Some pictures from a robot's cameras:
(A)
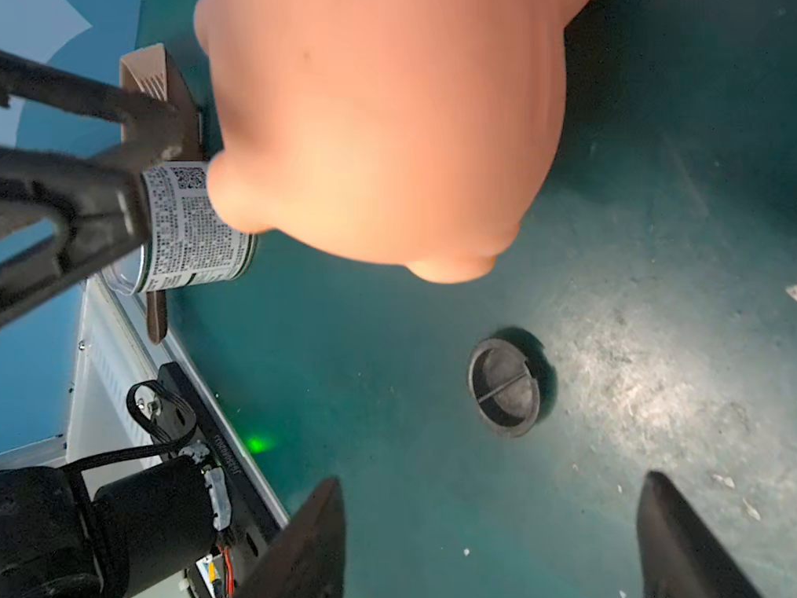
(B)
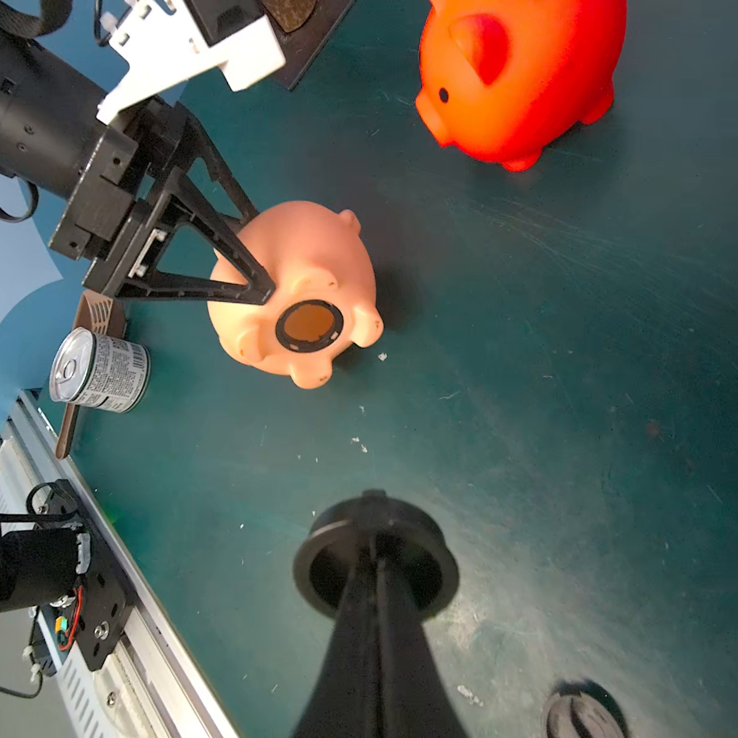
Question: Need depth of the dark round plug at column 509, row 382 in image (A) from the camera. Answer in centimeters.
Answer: 20.7 cm

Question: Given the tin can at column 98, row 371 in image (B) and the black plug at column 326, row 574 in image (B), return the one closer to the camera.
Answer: The black plug

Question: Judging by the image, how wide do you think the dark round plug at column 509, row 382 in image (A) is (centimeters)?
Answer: 2.5 cm

